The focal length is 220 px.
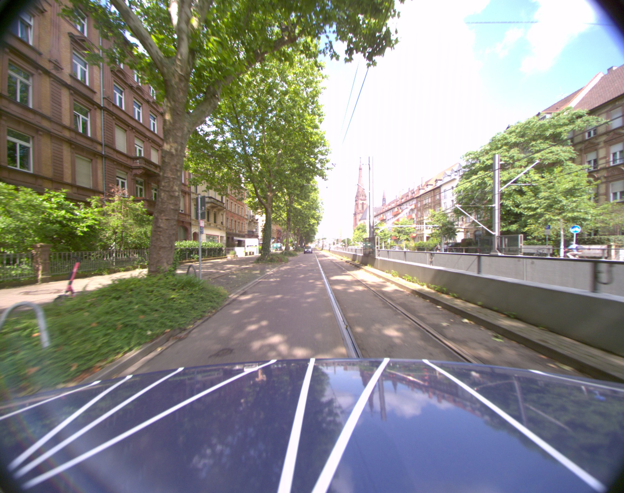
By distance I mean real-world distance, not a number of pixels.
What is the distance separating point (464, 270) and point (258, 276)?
49.9ft

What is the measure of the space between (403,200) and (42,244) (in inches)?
3124

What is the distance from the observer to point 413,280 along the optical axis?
308 inches

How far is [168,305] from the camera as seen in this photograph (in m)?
4.34

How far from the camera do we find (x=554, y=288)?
10.4 metres

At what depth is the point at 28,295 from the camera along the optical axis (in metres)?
6.90

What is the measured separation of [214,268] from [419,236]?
183 feet

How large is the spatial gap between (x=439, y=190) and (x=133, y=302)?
60.4 m

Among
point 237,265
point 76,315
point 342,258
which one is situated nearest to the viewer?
point 76,315

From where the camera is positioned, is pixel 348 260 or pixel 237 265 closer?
pixel 237 265

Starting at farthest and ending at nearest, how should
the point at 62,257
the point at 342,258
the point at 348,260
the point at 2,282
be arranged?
the point at 342,258, the point at 348,260, the point at 62,257, the point at 2,282

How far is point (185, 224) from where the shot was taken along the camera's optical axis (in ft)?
91.1

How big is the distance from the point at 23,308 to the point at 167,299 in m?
4.32

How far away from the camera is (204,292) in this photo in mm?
5897

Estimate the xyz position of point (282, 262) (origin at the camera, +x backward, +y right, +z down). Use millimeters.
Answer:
(-20297, -2855, 1270)

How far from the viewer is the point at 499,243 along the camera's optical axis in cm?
1381

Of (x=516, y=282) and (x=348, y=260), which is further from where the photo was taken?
(x=348, y=260)

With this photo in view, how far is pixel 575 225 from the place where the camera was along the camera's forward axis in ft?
61.1

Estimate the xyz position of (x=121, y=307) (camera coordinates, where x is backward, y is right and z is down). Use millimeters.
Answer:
(-4171, -3650, 1103)

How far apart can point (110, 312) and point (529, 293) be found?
56.2ft

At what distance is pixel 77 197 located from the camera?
1498 centimetres

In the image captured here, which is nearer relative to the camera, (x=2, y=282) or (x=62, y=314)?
(x=62, y=314)

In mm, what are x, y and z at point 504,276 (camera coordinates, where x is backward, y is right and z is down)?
(-13198, 11519, 1634)
